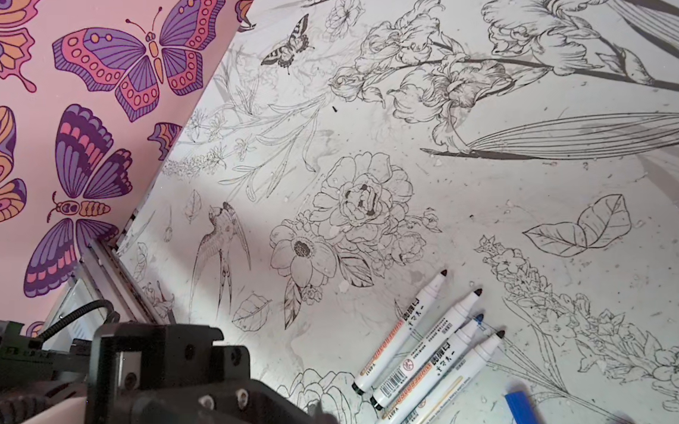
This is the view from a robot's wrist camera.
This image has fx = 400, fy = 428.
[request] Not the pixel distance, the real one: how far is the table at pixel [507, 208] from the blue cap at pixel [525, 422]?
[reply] About 15.1 cm
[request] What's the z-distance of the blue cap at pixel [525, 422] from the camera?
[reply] About 30.5 cm
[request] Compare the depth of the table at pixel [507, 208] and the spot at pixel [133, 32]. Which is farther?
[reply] The spot at pixel [133, 32]
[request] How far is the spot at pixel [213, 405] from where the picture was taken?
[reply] About 13.7 cm
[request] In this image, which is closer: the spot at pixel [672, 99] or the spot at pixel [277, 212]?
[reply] The spot at pixel [672, 99]
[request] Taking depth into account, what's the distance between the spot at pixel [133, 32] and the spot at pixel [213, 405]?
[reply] About 61.5 cm
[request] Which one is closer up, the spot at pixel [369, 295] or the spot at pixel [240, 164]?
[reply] The spot at pixel [369, 295]
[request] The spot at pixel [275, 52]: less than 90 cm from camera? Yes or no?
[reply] Yes
